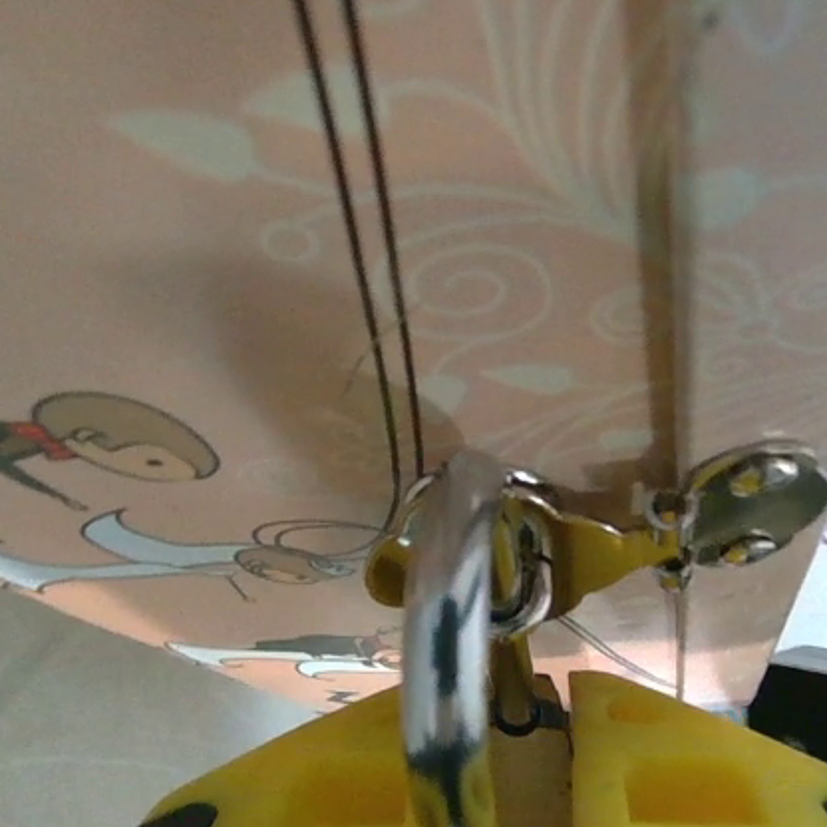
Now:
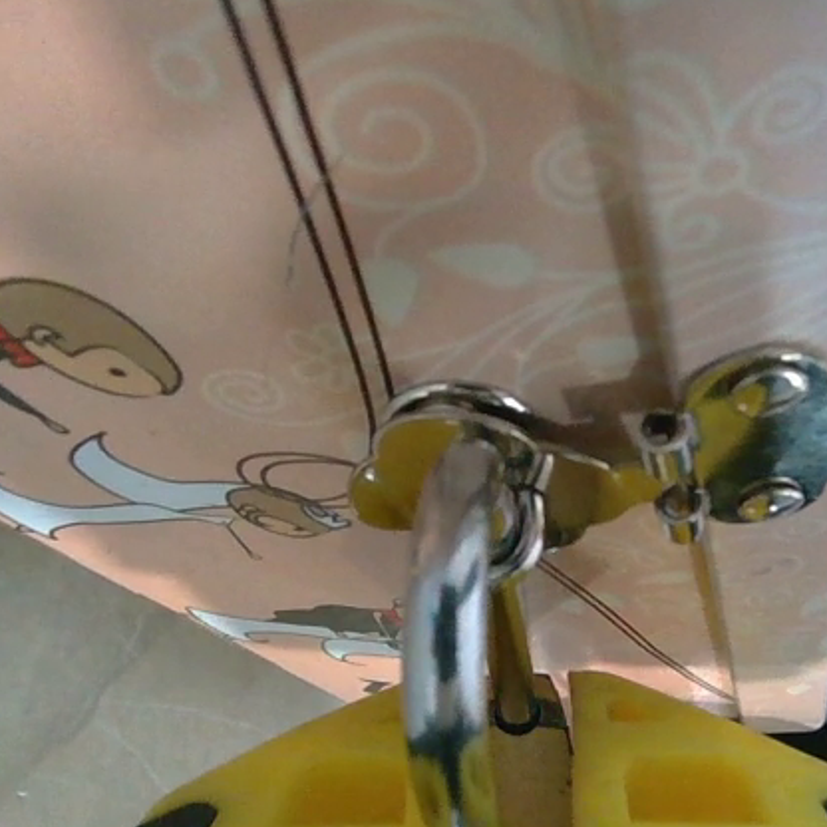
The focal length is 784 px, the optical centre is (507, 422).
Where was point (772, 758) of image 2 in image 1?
on the gripper
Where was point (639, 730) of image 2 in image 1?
on the gripper
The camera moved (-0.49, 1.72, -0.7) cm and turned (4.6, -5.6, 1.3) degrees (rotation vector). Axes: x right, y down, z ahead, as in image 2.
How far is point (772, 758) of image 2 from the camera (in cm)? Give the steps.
In image 1: it moves with the camera, so can't triangulate
Depth ≈ 7.0 cm
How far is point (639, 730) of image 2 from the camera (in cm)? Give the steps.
In image 1: it moves with the camera, so can't triangulate
Depth ≈ 7.5 cm
